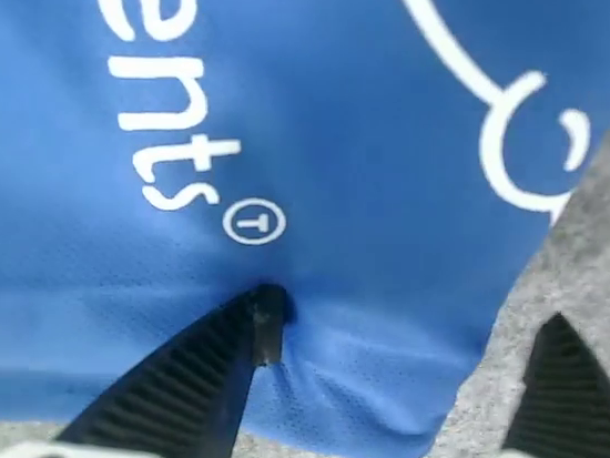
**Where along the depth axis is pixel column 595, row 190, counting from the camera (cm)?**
10.9

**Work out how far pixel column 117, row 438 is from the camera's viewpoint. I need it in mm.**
82

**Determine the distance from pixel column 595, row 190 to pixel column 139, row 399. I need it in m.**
0.102

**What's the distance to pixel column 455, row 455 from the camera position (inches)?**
6.7

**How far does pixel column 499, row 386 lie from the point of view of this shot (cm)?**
14.9

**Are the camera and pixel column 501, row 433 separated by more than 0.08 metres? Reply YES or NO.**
YES.

